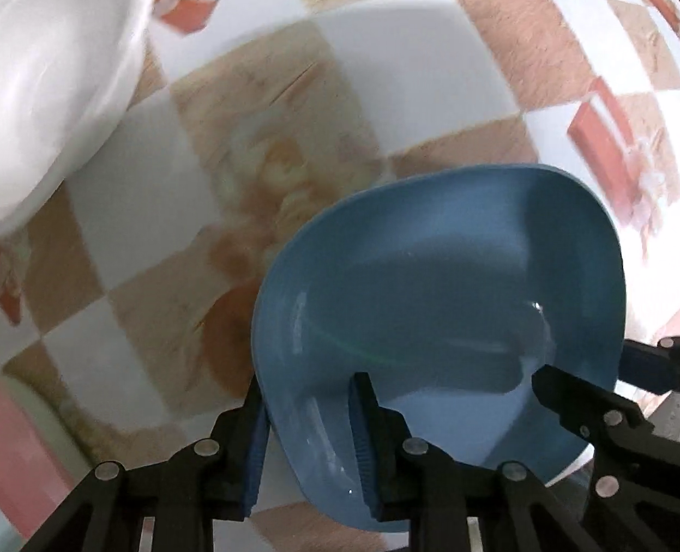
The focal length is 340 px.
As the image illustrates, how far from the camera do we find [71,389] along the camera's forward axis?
0.365 feet

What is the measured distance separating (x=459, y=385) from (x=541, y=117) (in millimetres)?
108

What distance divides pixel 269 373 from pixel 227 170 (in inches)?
2.65

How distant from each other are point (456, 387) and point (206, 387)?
0.093 m

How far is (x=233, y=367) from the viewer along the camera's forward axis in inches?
4.38

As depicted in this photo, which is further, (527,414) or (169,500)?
(527,414)

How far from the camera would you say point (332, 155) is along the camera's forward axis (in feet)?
0.336

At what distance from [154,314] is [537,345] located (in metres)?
0.147

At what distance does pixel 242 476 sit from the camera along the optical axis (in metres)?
0.066

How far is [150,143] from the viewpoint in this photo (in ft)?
0.324

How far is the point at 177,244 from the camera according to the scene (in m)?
0.104

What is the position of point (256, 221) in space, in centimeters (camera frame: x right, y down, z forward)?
(-2.6, -1.8, 10.5)

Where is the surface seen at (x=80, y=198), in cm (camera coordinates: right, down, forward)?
(-10.0, -3.3, 10.0)

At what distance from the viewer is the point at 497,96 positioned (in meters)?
0.099

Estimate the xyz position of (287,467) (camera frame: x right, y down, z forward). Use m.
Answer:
(-0.020, 0.075, 0.116)

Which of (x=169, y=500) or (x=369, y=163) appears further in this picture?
(x=369, y=163)

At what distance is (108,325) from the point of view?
0.351ft

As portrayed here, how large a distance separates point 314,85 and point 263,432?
11.0 centimetres

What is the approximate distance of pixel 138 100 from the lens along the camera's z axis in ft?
0.315

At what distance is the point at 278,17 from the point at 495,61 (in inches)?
3.17
